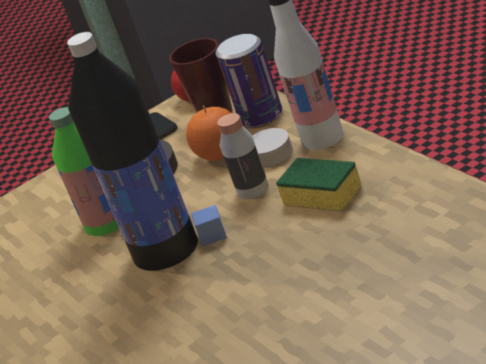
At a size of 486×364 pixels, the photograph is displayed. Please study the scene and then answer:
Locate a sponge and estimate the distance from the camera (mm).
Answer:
(319, 183), 1552 mm

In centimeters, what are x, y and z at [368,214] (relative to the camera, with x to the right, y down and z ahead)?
(15.4, 4.0, 153.1)

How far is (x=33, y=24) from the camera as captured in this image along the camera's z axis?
422.4 centimetres

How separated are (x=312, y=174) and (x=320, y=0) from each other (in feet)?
7.210

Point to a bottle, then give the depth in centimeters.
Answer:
(80, 177), 162.4 centimeters

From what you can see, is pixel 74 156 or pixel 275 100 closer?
pixel 74 156

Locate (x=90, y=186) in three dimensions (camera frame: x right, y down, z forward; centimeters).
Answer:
(-19.9, 0.6, 163.3)

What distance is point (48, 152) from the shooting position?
11.158 ft

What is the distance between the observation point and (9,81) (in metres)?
3.883

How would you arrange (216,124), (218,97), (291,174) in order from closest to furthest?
1. (291,174)
2. (216,124)
3. (218,97)

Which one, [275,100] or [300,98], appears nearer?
[300,98]

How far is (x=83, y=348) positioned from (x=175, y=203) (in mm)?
210

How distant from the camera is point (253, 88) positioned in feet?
5.757

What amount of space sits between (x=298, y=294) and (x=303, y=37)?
14.40 inches

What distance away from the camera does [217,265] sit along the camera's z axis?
153.5cm

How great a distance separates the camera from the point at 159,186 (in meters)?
1.512

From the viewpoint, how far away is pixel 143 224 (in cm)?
152.7

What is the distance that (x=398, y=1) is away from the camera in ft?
11.630

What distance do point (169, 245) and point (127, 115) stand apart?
0.186 metres
